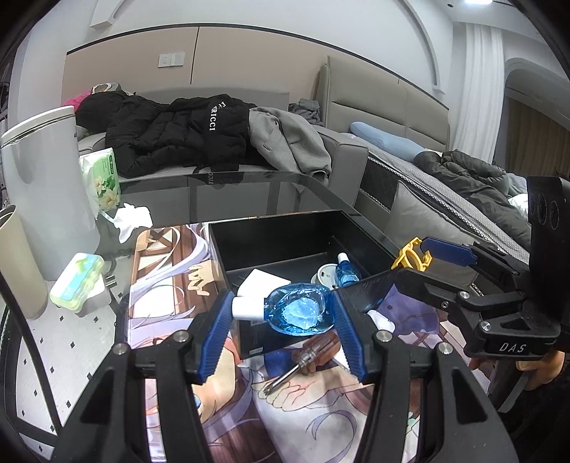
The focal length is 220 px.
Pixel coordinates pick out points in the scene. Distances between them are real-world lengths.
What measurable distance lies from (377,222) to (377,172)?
0.860ft

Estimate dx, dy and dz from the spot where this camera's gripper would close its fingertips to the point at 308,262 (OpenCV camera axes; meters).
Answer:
(0.034, 0.000, 0.169)

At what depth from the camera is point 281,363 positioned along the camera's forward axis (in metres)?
0.178

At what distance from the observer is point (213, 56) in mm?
989

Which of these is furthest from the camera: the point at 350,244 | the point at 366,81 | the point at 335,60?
the point at 366,81

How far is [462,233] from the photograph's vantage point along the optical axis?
0.525 metres

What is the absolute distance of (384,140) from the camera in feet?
3.672

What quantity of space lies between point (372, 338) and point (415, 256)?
113 mm

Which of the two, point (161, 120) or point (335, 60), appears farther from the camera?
point (335, 60)

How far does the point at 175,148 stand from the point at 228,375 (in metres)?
0.797

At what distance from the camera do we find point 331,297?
4.57 inches

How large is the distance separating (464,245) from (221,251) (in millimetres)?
258

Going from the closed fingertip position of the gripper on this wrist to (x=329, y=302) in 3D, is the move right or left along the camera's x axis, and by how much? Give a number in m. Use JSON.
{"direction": "right", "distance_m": 0.026}

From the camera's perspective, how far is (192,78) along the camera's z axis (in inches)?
40.80

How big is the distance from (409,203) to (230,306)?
2.692 ft

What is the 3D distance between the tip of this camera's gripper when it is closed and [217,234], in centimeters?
12.5

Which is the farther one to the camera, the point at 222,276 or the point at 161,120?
the point at 161,120

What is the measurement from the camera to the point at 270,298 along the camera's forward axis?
4.59 inches

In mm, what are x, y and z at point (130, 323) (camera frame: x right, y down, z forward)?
(-161, 91, 175)

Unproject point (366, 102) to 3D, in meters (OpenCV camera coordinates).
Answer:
(0.632, -1.027, 1.355)

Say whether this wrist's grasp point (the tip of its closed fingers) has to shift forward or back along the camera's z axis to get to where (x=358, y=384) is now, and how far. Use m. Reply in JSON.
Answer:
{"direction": "forward", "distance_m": 0.033}

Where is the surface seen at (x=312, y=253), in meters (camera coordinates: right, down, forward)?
(0.041, 0.023, 0.309)

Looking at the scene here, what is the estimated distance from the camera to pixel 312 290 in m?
0.121

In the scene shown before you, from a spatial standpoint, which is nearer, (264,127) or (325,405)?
(325,405)

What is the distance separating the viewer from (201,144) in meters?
0.740

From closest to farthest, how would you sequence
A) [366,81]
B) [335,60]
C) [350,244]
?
[350,244], [335,60], [366,81]

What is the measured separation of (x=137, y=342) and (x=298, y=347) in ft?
0.528
